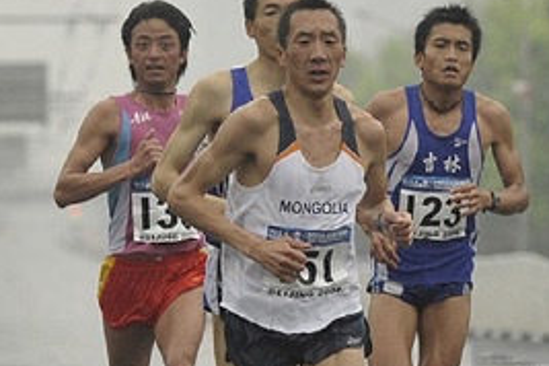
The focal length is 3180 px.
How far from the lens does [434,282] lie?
42.2 feet

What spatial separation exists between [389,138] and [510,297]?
1512 inches

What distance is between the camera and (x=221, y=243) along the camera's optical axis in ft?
35.1

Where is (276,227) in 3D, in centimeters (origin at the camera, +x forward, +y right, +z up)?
(1035, 1, -14)

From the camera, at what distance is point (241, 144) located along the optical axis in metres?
10.3

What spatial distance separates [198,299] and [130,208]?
1.56 ft

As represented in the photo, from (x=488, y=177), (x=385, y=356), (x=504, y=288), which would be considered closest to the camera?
(x=385, y=356)

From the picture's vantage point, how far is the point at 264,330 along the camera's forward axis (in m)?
10.5

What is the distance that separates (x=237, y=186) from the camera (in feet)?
34.4

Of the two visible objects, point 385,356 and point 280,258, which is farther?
point 385,356

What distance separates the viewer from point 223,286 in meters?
10.7

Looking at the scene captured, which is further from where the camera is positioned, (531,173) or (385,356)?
(531,173)

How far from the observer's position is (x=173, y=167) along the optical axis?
10.9 meters

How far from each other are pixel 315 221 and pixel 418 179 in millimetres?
2613

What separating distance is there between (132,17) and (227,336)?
9.18ft

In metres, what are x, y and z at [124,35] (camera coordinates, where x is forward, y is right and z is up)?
(13.21, -0.62, 0.61)

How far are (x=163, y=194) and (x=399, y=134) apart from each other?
2.36 m

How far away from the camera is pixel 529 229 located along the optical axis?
78.8 metres

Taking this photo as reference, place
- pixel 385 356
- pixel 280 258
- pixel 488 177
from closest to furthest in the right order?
pixel 280 258, pixel 385 356, pixel 488 177

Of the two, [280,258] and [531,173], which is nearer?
[280,258]

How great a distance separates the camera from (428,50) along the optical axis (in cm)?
1295

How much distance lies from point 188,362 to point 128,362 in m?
0.71

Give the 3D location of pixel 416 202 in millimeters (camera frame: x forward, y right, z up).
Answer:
(12888, 574, -79)
